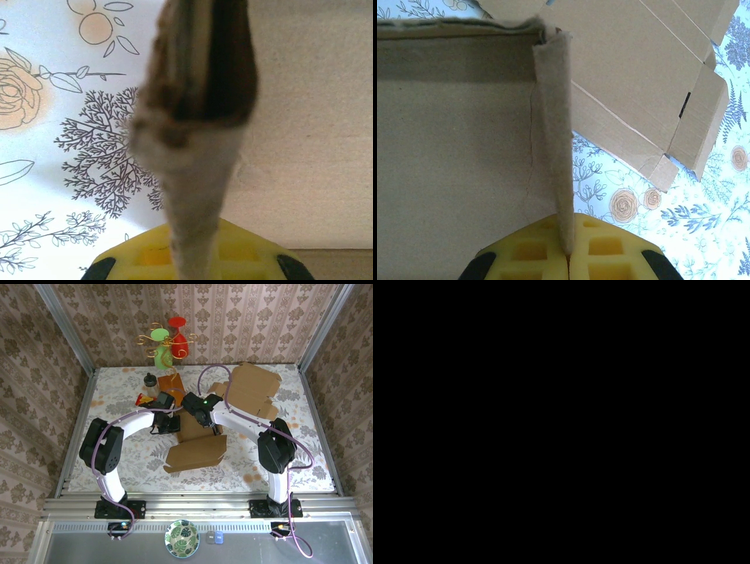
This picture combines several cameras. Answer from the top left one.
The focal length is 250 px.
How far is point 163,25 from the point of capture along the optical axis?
103 mm

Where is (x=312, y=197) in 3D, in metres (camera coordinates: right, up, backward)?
(0.068, -0.031, -0.130)

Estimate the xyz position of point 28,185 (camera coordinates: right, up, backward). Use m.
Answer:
(-0.064, -0.019, -0.101)

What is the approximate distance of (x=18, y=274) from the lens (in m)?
0.107

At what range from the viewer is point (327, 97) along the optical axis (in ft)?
0.372

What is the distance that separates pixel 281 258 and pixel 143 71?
85 mm

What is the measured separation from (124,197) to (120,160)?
19 millimetres

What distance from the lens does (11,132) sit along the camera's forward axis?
0.094 metres

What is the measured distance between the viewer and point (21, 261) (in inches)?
4.20

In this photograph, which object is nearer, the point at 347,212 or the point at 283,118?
the point at 283,118

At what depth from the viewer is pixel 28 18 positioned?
0.288 ft

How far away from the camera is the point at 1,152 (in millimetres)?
95

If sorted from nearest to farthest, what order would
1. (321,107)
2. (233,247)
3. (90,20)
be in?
(233,247), (90,20), (321,107)

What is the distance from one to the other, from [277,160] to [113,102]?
8.3cm

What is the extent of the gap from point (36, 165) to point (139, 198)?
46 millimetres

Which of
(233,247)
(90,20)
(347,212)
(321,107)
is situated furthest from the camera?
(347,212)

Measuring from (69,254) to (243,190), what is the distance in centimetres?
8.8

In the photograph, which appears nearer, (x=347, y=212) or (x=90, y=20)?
(x=90, y=20)

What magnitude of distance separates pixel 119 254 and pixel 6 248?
70 mm

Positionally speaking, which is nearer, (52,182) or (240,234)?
(240,234)

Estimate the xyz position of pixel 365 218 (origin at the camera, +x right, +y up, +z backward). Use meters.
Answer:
(0.104, -0.045, -0.139)

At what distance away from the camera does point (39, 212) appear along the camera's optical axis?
10.4cm

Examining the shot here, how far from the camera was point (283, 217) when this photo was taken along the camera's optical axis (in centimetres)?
13.2
